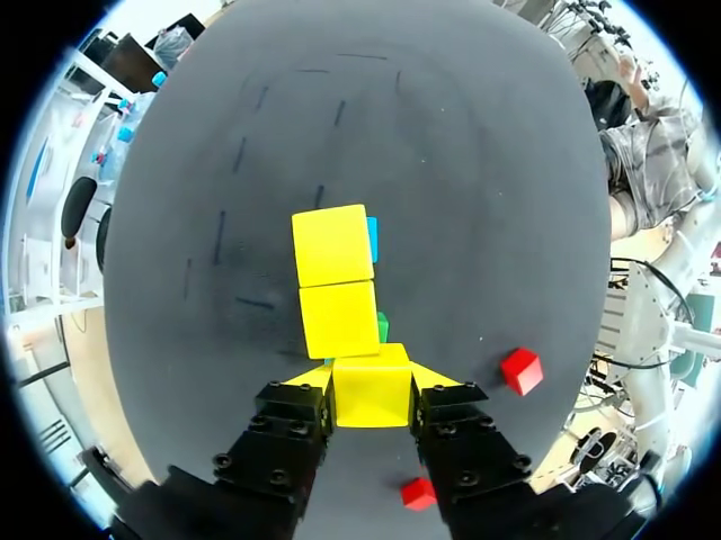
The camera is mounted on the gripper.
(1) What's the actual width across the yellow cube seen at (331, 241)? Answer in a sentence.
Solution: For the yellow cube seen at (331, 241), the width is 3.0 centimeters.
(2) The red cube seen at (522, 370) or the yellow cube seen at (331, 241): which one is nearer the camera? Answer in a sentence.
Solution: In this photo, of the red cube seen at (522, 370) and the yellow cube seen at (331, 241), the one closer to the camera is the yellow cube.
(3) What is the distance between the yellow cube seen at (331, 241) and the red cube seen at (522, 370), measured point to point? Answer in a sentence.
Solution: The 3D distance between the yellow cube seen at (331, 241) and the red cube seen at (522, 370) comes to 19.3 centimeters.
